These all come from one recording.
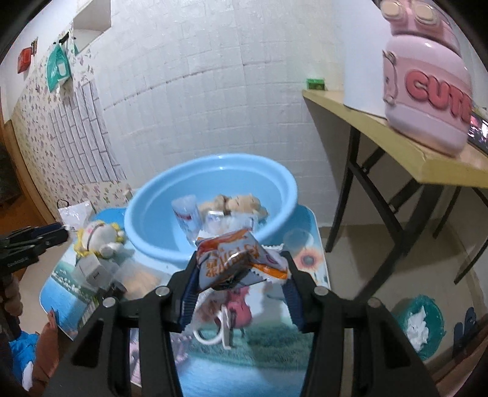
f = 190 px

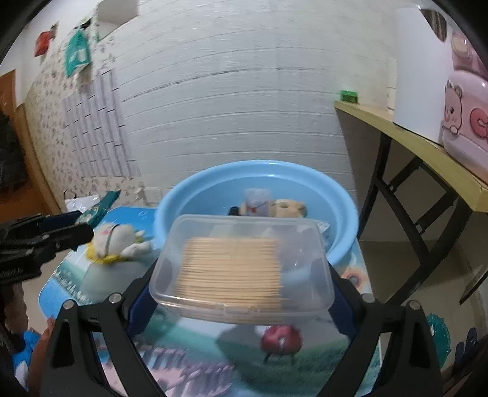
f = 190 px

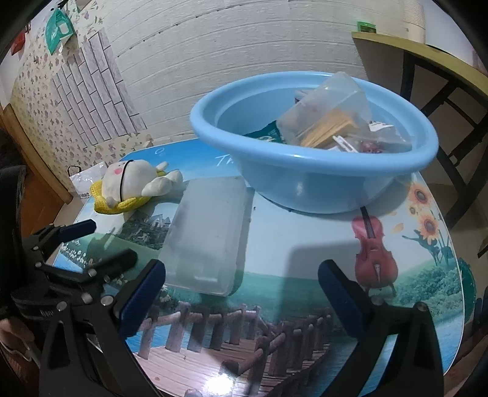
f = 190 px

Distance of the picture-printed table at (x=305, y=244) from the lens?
About 0.154 metres

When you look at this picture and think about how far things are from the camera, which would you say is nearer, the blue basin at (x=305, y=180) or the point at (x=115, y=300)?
The point at (x=115, y=300)

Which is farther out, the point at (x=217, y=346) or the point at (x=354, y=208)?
The point at (x=354, y=208)

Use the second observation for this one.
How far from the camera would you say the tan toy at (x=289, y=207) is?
About 0.283 metres

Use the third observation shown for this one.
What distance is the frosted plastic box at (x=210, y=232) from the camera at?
About 0.171 metres

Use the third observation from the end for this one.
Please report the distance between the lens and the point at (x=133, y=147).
About 0.752 metres

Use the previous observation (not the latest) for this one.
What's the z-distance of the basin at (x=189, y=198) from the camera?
About 0.284 metres

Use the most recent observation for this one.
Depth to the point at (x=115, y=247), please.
About 0.190 metres

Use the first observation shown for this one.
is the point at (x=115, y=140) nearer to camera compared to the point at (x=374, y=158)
No

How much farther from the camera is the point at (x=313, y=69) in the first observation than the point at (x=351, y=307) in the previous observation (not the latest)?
0.439 metres

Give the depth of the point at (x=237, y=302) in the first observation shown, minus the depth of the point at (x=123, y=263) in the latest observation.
0.078 metres

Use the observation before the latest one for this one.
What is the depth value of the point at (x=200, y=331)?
About 0.172 metres

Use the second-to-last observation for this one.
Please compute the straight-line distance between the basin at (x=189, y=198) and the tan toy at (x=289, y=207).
About 0.157 metres

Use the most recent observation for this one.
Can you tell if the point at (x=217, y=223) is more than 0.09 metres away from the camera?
Yes

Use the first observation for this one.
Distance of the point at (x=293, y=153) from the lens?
About 0.705 metres

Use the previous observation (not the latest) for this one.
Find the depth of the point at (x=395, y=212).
About 0.397 metres

